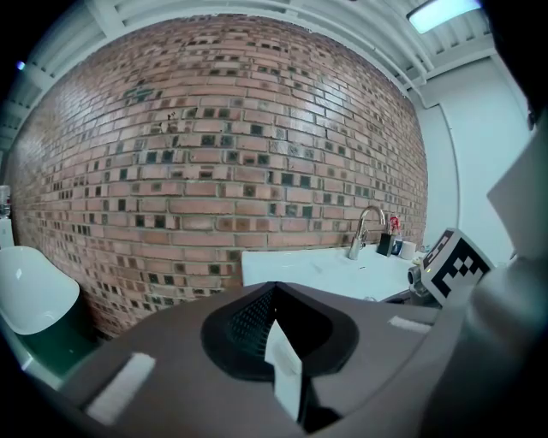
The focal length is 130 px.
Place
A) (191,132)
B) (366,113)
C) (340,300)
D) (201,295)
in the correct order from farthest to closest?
1. (366,113)
2. (201,295)
3. (191,132)
4. (340,300)

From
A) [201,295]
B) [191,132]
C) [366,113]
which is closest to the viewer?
[191,132]

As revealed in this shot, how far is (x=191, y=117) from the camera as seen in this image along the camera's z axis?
0.37 metres

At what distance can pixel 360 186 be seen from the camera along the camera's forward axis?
23.23 inches

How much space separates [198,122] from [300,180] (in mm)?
464

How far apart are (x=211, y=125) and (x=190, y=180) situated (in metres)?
0.22

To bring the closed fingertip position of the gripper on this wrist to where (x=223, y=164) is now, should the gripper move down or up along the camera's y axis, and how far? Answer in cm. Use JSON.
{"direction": "up", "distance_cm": 24.7}

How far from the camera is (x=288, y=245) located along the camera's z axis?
0.53 meters

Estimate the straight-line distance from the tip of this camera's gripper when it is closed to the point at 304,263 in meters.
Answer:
0.41

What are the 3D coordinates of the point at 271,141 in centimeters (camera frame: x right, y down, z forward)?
(-1.0, -29.9, 45.6)

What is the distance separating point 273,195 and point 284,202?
2.04 inches

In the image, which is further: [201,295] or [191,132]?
[201,295]

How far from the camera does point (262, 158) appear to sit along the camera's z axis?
457mm

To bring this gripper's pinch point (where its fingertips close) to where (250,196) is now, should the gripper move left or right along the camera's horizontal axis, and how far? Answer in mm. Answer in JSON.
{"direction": "left", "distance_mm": 92}

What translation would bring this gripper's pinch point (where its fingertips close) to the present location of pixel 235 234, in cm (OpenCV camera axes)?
(-14.8, 0.7, 35.7)

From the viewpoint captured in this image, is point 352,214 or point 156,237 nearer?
point 156,237

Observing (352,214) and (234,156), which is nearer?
(234,156)

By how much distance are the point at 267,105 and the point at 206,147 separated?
0.30 m

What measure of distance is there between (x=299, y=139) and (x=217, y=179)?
1.195ft

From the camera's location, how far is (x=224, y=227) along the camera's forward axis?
453 mm

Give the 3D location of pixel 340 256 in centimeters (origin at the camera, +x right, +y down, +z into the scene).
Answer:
(31.6, 17.9, 55.8)

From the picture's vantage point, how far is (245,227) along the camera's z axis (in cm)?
47.2

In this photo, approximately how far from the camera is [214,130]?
0.40 m

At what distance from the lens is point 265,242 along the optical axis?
499 mm

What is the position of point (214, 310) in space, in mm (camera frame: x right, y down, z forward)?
(-32, 49, 57)

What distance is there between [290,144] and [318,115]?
23.5cm

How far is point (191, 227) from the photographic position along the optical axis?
423 mm
